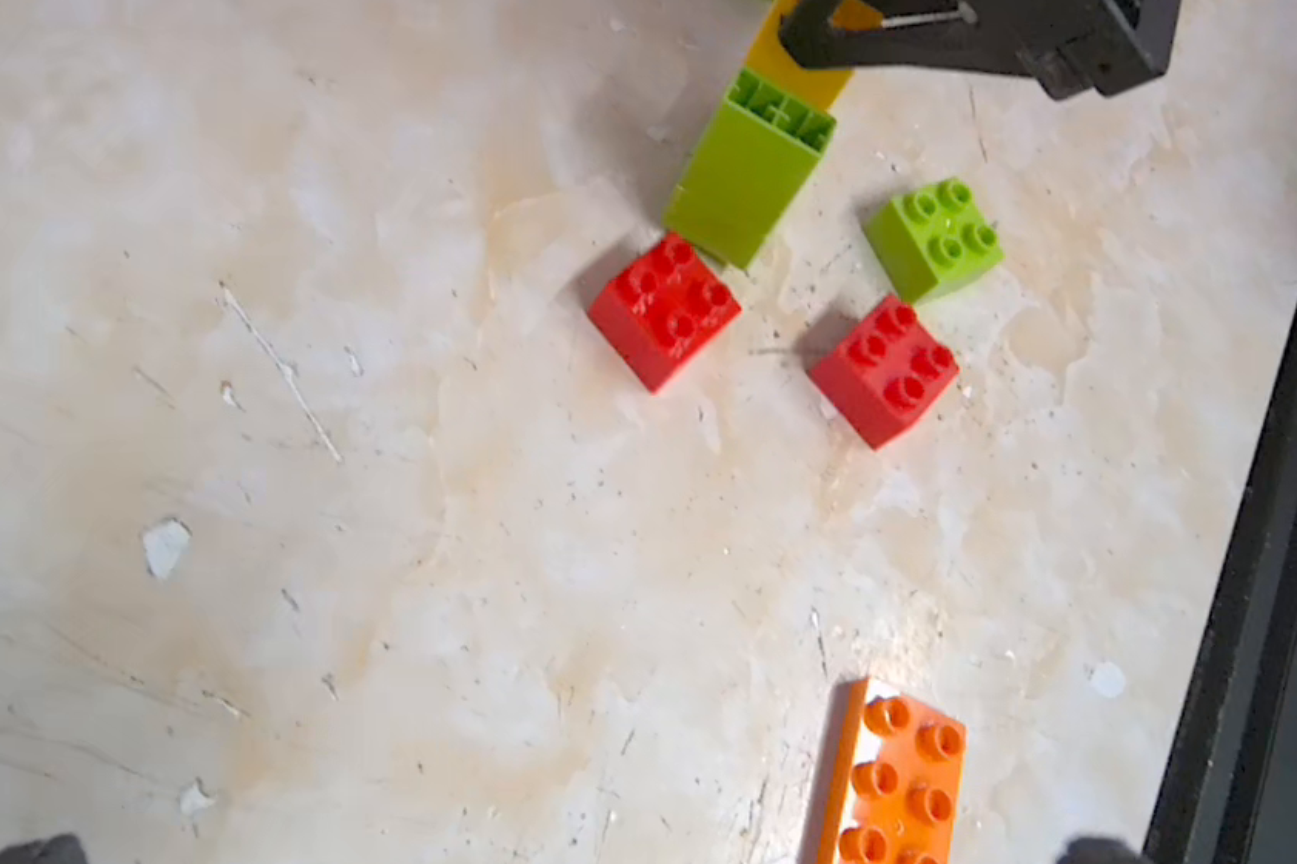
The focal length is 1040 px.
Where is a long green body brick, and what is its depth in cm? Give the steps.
Position in the image: (769, 136)
Endpoints: (702, 248), (791, 95)
Apparent span = sqrt((791 - 702)^2 + (248 - 95)^2) = 177 px
True span ≈ 5.3 cm
Distance = focal length * true span / apparent span = 1040 * 5.3 / 177 = 31.1 cm
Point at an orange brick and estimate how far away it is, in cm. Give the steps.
Position in the image: (901, 752)
Endpoints: (818, 823), (949, 844)
Apparent span = sqrt((949 - 818)^2 + (844 - 823)^2) = 133 px
True span ≈ 3.5 cm
Distance = focal length * true span / apparent span = 1040 * 3.5 / 133 = 27.4 cm
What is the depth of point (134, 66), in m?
0.308
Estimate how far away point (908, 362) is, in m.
0.319
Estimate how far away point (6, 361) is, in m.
0.263
